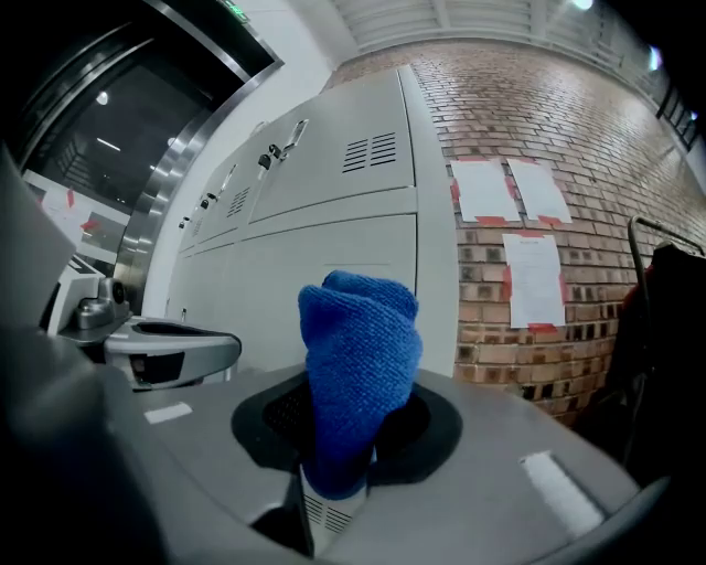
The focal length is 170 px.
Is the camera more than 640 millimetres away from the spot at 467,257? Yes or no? No.
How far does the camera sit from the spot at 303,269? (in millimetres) 168 millimetres.
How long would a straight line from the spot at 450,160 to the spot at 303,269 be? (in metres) 0.783 metres.
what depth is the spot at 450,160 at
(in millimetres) 558 millimetres.
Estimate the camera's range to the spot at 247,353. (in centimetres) 17.8 centimetres.
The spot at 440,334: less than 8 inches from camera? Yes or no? Yes.
